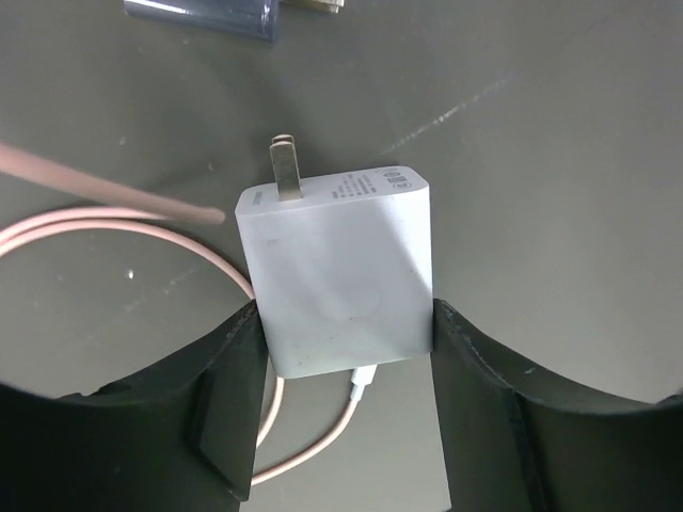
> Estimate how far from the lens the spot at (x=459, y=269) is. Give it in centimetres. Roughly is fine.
16 centimetres
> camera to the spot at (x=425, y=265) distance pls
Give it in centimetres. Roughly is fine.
12 centimetres
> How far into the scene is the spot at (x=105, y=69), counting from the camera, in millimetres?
117 millimetres
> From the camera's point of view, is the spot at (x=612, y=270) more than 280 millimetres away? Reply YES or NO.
NO
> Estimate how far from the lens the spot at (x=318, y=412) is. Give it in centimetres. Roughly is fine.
18 centimetres
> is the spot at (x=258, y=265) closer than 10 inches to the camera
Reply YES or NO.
YES
